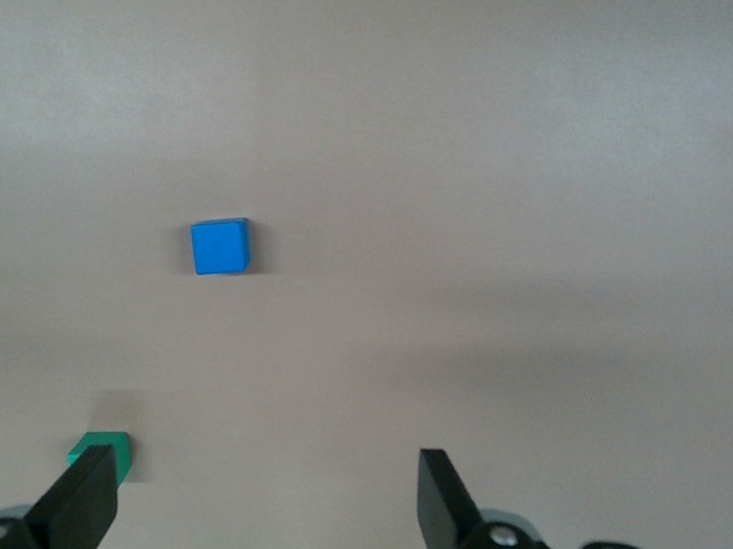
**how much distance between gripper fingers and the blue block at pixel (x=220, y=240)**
Looks like 36 cm.

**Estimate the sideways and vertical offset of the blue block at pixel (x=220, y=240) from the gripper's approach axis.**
You'd move 7 cm left and 5 cm up.

